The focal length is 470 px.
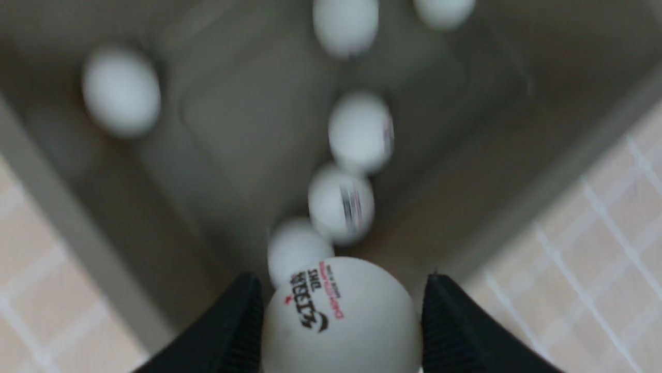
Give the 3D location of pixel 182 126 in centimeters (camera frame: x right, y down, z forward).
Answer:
(-9.4, -4.1, 29.3)

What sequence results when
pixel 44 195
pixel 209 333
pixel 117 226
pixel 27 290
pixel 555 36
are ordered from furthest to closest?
1. pixel 555 36
2. pixel 27 290
3. pixel 117 226
4. pixel 44 195
5. pixel 209 333

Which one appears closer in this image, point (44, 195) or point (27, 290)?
point (44, 195)

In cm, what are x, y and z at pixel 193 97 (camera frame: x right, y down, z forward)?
(-8.8, -6.0, 29.5)

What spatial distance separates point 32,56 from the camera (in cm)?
21.7

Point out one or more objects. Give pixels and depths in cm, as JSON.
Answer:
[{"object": "table tennis ball", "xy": [341, 321], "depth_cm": 9.5}, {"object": "box", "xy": [464, 155], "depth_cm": 31.9}]

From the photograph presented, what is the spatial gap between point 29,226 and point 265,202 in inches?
5.31

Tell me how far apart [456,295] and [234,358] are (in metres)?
0.05

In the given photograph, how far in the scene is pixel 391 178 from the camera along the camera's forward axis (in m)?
0.31

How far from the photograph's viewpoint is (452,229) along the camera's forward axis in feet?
0.83

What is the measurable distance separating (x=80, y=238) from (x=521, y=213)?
7.87 inches

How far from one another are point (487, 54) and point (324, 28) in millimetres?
127

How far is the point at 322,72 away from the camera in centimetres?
30.9

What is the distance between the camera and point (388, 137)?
28.2cm

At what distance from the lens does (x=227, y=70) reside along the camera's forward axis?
30.0 cm

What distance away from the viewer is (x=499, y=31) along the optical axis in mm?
330

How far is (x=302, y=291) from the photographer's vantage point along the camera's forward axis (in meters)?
0.10

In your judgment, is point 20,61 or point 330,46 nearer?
point 20,61
